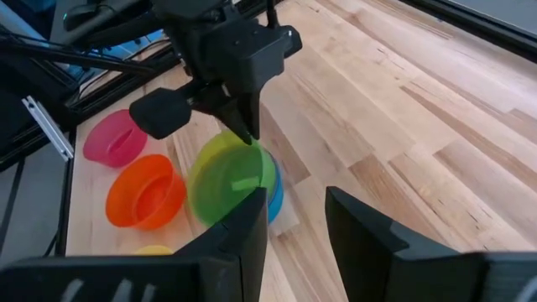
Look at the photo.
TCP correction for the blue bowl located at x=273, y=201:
10 mm left, 116 mm down.
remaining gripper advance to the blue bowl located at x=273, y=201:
192 mm.
